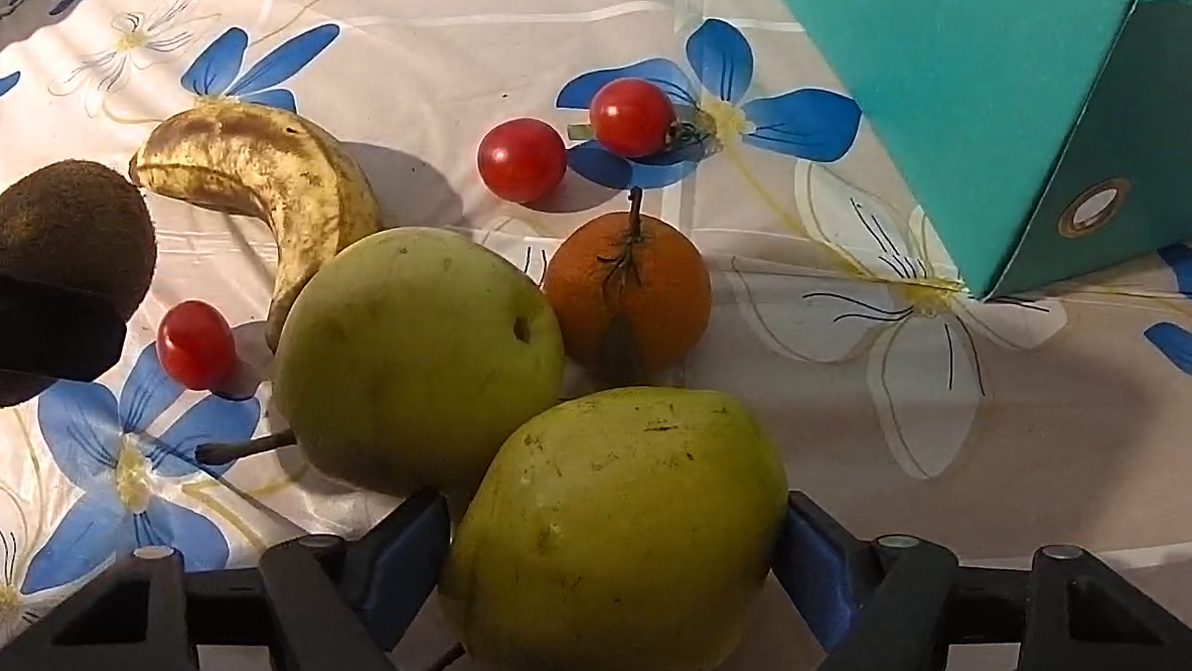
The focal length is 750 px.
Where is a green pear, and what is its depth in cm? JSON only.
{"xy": [421, 349], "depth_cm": 14.8}
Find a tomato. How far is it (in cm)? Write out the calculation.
Pixel: (522, 162)
Edges: (477, 160), (566, 160)
Size in pixels = 566 - 477 = 89 px
True size ~ 2.7 cm
Distance from the camera = focal length * true size / size in pixels = 750 * 2.7 / 89 = 22.8 cm
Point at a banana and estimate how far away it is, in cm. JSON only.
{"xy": [236, 157], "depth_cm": 21.7}
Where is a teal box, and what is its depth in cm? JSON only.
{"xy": [1097, 34], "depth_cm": 12.6}
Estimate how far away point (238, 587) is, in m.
0.081
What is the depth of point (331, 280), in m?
0.153
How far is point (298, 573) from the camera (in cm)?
8.3
